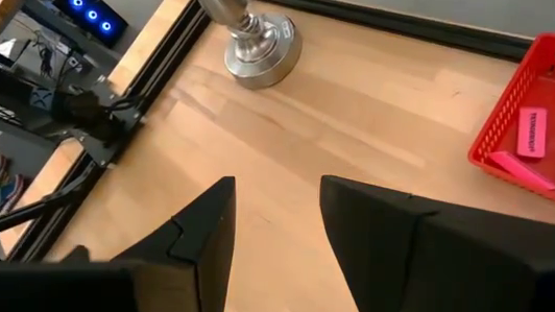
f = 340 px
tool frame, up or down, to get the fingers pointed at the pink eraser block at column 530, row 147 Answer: down
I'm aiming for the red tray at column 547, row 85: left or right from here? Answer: right
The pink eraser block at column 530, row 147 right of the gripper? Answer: yes
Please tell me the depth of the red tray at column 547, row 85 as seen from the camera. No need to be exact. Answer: 36 centimetres
